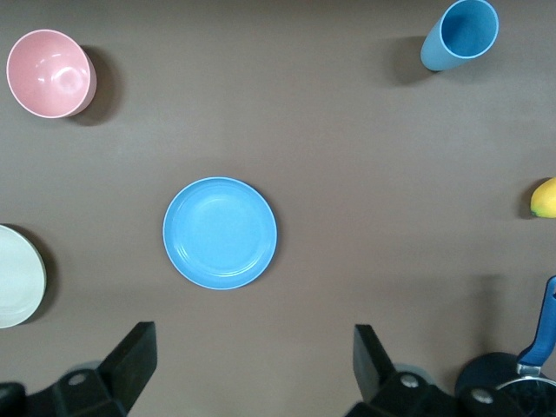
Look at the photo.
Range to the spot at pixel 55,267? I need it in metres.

0.624 m

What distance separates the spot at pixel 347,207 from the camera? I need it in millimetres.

589 mm

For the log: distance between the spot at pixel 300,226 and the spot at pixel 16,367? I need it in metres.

0.621 m

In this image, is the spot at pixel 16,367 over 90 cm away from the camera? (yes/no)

no

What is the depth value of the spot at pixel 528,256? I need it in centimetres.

58.6 cm

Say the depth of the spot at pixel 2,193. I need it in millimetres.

611 mm

